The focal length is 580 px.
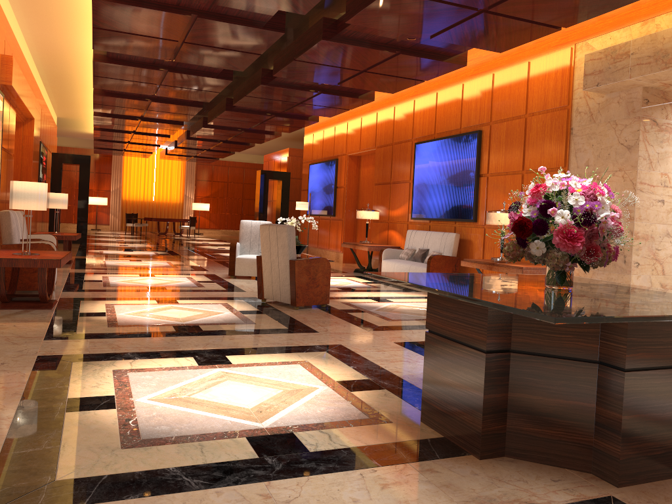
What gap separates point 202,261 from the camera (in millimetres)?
12591

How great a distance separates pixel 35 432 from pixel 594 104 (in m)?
6.88

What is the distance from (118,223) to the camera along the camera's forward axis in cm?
2741

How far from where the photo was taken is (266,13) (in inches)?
263

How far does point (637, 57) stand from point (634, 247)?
2088 mm

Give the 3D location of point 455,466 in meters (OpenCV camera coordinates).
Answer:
(0.52, 1.04, 2.54)

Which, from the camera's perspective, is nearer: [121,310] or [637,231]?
[121,310]

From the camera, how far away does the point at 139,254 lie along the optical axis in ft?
44.9

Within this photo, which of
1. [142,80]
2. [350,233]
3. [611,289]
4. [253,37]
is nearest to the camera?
[611,289]

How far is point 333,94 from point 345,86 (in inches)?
30.0

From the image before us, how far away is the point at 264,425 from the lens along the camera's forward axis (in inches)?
115

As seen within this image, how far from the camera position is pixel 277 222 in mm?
18825

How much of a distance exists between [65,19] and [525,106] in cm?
759

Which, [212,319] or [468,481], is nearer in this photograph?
[468,481]

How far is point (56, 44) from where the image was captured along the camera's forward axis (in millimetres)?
11308

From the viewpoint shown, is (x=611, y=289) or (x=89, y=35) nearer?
(x=611, y=289)

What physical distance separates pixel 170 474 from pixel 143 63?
26.6 feet

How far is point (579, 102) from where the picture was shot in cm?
741

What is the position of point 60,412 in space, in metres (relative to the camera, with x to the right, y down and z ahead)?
(-1.40, 0.93, 2.96)

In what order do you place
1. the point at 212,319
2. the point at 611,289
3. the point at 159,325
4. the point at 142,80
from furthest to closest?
1. the point at 142,80
2. the point at 212,319
3. the point at 159,325
4. the point at 611,289

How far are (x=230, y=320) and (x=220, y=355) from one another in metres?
1.45

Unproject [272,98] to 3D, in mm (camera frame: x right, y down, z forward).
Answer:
(-1194, -2462, 10961)

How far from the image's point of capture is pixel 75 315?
5.58 metres
